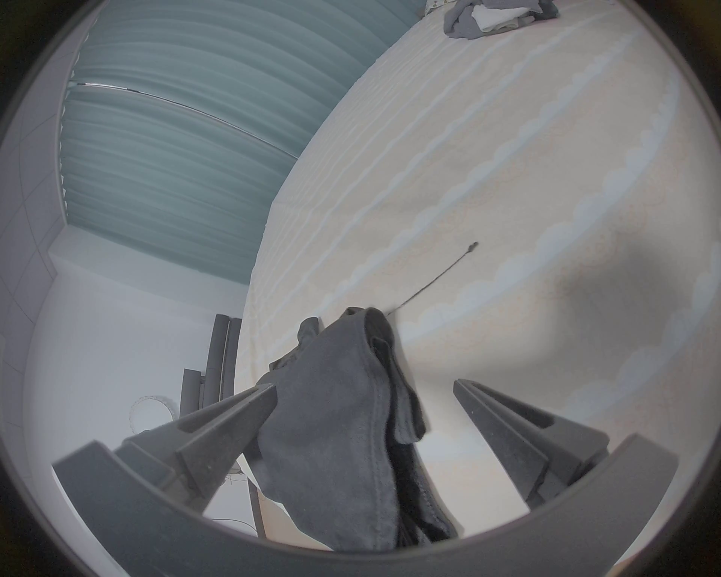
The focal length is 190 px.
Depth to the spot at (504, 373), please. 7.9 cm
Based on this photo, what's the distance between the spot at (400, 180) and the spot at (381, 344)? 16.1 cm
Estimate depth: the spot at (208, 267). 183.8 cm
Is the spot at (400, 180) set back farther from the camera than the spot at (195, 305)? no
